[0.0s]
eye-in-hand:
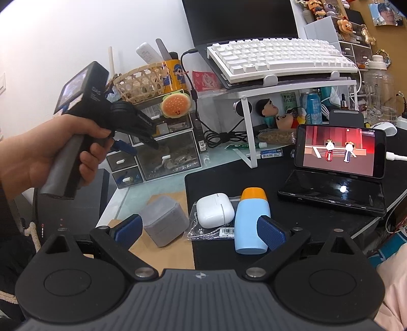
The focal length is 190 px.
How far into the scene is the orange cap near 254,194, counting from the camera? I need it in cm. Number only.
23.0
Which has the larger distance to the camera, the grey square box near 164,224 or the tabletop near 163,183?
tabletop
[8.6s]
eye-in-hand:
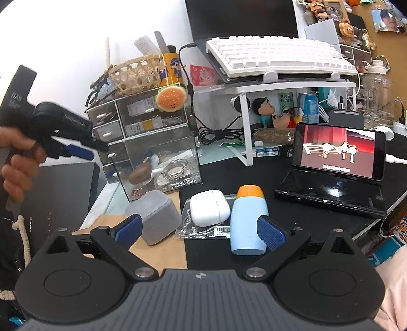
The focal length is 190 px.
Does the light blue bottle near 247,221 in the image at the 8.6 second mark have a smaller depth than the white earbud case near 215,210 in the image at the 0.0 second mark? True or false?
true
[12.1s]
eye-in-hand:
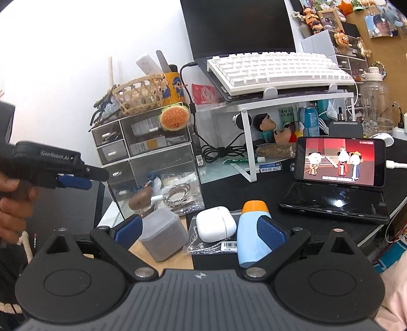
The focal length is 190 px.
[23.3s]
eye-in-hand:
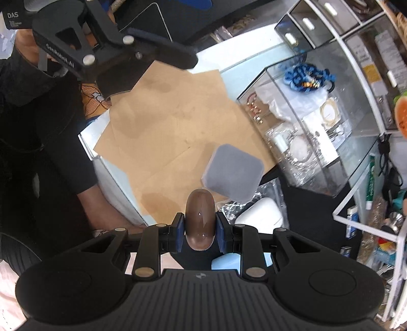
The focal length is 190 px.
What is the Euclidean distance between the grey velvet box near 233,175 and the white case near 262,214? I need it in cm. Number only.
6.0
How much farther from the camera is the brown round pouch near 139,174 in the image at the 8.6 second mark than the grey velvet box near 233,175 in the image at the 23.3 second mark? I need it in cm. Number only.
11.8
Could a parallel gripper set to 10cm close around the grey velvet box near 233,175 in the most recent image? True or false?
true
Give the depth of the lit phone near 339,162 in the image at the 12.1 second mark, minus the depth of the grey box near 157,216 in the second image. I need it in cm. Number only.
3.4
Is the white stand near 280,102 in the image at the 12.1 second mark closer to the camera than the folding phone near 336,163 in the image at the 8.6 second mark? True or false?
false
